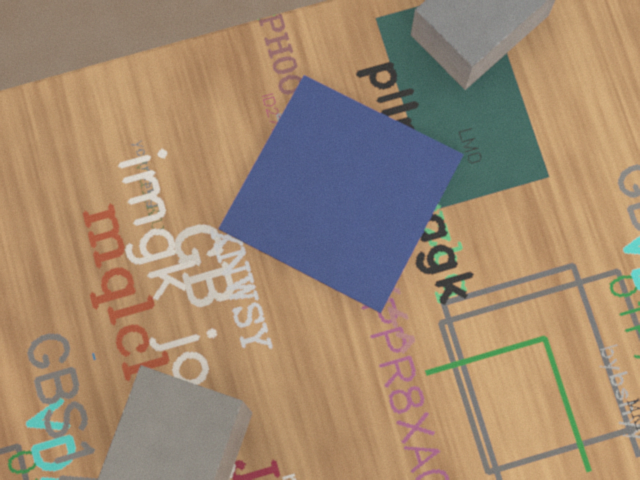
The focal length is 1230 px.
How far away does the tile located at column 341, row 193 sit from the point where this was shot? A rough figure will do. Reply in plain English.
From where the picture was taken, the tile located at column 341, row 193 is about 53 centimeters away.
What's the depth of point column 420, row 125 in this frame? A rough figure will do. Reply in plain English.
Judging by eye, point column 420, row 125 is 54 centimeters from the camera.
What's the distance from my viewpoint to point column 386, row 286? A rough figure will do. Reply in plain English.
In this image, the depth of point column 386, row 286 is roughly 52 centimeters.
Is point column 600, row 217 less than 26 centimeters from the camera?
No
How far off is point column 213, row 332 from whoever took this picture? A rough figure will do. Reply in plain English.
Relative to the camera, point column 213, row 332 sits at a depth of 52 centimeters.
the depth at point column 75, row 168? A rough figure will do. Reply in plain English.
Judging by eye, point column 75, row 168 is 53 centimeters from the camera.
